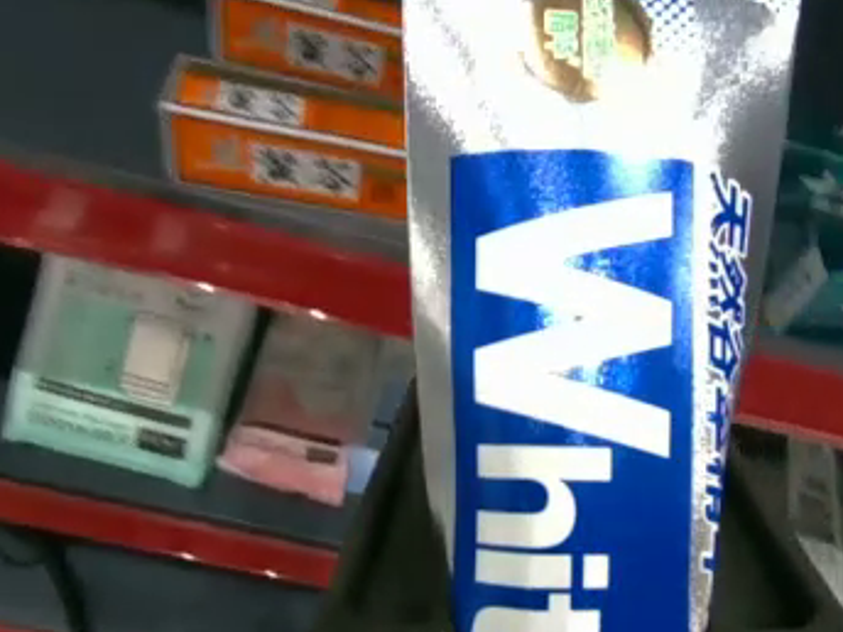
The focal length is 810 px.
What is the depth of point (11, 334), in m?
0.78
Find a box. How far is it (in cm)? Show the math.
Location: (270, 135)
Endpoints: (275, 197), (297, 84)
Size in pixels = sqrt((297 - 275)**2 + (197 - 84)**2) = 115 px
Physical size ~ 5.1 cm
Distance from the camera = focal length * physical size / size in pixels = 810 * 5.1 / 115 = 35.9 cm
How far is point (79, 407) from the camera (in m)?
0.71
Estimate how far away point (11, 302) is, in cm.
79.0
